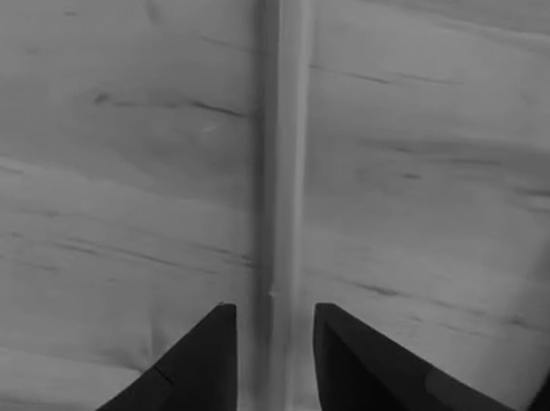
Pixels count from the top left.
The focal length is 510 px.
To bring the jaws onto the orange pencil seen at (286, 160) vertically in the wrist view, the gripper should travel 3.4 centimetres up.
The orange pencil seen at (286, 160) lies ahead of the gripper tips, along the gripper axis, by 0.6 centimetres.
